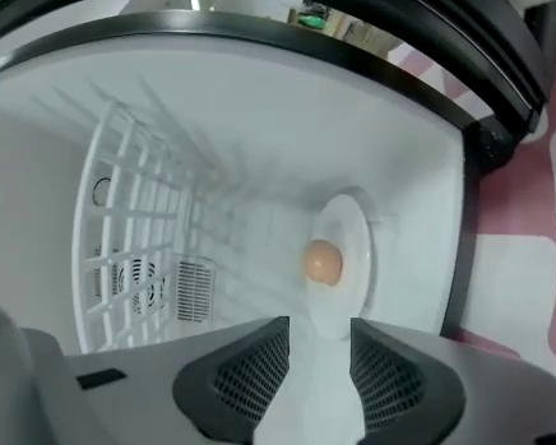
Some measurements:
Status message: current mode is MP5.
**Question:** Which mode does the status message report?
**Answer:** MP5

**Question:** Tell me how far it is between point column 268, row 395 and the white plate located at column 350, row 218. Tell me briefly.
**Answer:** About 15.7 cm.

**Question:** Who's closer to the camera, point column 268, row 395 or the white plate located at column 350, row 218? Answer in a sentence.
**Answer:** That would be point column 268, row 395.

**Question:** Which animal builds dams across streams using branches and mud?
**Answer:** The beaver builds dams using branches and mud.

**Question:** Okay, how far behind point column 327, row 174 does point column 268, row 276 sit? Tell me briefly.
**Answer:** 9.4 cm, approximately.

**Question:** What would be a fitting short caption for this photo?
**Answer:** Gripper above an egg-like object on a plate

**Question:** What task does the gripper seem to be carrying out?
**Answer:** It seems to be reaching into a white container to pick up or place a small round item.

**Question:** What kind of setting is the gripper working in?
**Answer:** Inside a white bin-like container

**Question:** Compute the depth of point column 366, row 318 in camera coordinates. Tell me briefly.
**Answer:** Roughly 13.8 cm from the viewpoint.

